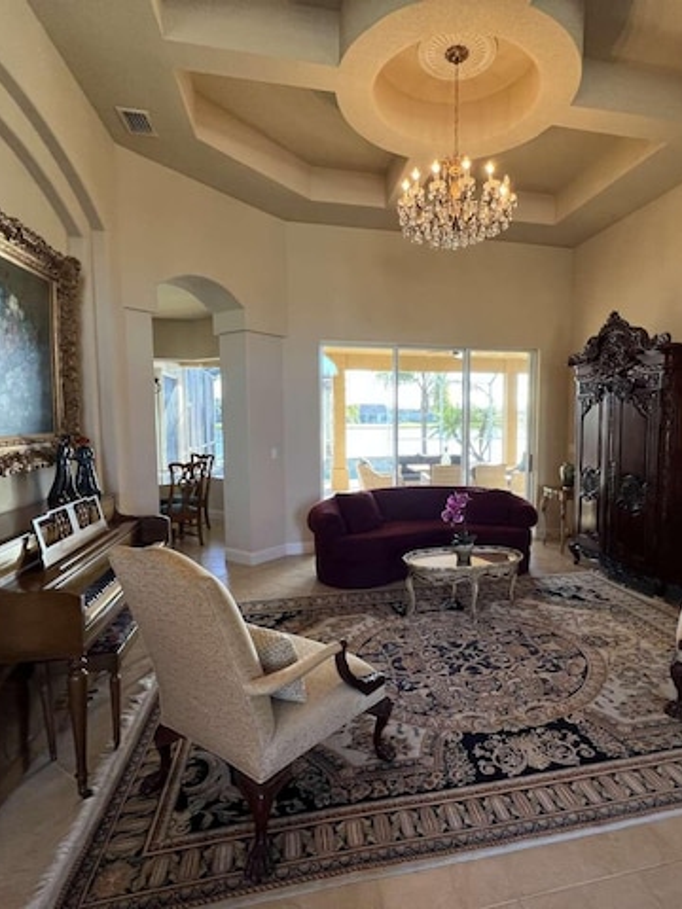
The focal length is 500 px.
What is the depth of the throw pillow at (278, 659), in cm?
188.9
